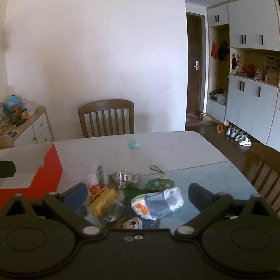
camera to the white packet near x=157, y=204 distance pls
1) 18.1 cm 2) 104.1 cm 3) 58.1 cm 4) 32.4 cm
4)
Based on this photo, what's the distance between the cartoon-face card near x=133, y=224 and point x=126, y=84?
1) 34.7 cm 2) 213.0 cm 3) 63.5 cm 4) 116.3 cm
4)
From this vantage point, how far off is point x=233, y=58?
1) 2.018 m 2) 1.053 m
1)
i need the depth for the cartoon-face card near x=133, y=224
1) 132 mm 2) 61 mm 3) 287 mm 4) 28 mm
3)
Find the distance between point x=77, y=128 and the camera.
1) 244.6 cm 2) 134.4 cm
2)
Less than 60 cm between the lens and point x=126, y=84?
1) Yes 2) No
2)
